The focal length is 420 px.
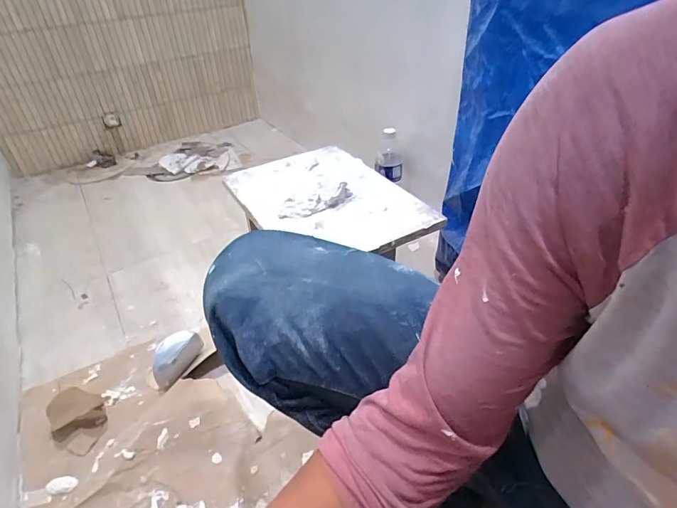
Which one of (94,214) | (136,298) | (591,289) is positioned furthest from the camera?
(94,214)

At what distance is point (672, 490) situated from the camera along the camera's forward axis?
260 millimetres

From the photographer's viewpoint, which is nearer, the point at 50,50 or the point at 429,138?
the point at 429,138

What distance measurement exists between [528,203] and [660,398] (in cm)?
13.3

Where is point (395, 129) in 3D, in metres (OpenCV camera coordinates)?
(0.143, -0.310, 1.040)

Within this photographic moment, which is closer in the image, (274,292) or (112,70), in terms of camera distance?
(274,292)

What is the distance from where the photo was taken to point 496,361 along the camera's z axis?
0.263 meters

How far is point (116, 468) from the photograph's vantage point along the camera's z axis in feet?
2.148

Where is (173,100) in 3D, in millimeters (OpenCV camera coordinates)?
(-688, -640, 1738)

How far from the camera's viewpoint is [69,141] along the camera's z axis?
161.3 centimetres

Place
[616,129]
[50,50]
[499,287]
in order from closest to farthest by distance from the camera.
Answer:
[616,129] → [499,287] → [50,50]

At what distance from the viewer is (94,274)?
1099mm

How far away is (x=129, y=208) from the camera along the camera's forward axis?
4.346 ft

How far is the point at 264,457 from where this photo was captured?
672 mm

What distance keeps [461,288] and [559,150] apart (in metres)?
0.111

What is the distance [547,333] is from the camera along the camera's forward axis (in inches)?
9.91

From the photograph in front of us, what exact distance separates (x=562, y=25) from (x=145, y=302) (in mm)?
967

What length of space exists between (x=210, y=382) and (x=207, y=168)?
1038mm

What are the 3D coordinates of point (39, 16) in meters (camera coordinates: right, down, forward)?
(-1.043, -0.827, 1.451)

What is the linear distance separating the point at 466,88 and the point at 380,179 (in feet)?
0.814

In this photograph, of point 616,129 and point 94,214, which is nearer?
point 616,129

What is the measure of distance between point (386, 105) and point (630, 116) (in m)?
0.853

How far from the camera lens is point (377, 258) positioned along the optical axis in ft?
1.419
